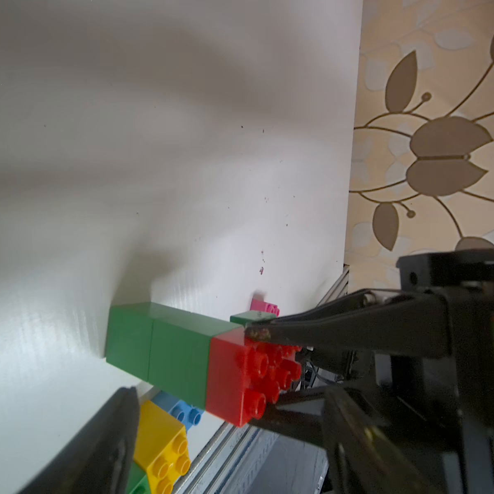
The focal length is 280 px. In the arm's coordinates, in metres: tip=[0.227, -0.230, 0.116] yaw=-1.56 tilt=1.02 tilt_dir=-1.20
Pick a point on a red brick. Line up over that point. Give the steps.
Red brick: pixel (232, 376)
Spot straight below the gripper: (77, 330)
Error right in the picture ≈ 0.026 m
Error up in the picture ≈ -0.009 m
Picture right, in the arm's axes = (cos(yaw), sin(yaw)) = (cos(-1.56), sin(-1.56)) = (0.011, -1.000)
Picture up, in the arm's axes = (-sin(yaw), cos(yaw)) = (1.000, 0.011)
Move = error right * picture right + error up * picture up = 0.026 * (0.011, -1.000) + (-0.009) * (1.000, 0.011) = (-0.009, -0.026) m
Goal = tip + move = (0.227, -0.230) + (-0.009, -0.026) = (0.218, -0.256) m
Length of the move = sqrt((-0.009)^2 + (-0.026)^2) = 0.028 m
Already lined up (within 0.02 m)? 0.028 >= 0.02, so no
